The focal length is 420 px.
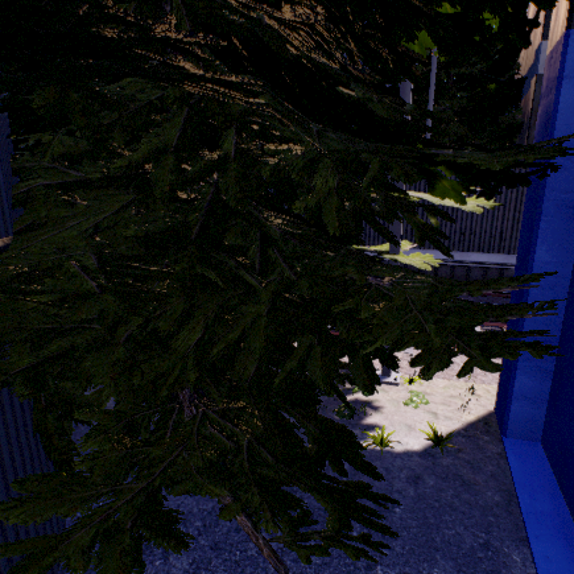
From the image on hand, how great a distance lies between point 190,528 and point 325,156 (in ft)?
12.2

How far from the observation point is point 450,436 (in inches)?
222

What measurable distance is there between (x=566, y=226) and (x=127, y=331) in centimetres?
492

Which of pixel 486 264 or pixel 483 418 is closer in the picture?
pixel 483 418

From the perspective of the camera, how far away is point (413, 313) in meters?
2.50

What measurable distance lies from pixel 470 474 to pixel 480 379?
10.0 feet

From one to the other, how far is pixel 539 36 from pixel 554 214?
13.7 m

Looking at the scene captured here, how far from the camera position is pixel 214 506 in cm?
448

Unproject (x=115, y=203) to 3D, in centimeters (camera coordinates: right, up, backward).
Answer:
(-144, 69, -392)

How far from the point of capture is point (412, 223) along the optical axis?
462 cm

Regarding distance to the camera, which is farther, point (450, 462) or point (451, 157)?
point (450, 462)

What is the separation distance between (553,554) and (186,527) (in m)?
3.56

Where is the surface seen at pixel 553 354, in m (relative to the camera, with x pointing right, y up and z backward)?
(2.45, -0.62, -3.56)

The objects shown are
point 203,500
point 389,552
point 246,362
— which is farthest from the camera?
point 203,500

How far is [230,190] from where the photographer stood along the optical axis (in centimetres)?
307

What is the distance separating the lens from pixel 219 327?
326 cm

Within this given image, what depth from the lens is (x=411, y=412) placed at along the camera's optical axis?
6.36 metres

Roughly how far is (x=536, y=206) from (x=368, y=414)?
12.3 ft

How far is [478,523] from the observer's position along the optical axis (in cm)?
400

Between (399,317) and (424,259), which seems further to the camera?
(424,259)

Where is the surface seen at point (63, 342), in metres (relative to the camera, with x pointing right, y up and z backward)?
(-1.41, -0.38, -2.89)

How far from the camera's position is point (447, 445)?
5.29m

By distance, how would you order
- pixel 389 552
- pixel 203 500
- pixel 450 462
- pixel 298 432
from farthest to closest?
1. pixel 298 432
2. pixel 450 462
3. pixel 203 500
4. pixel 389 552
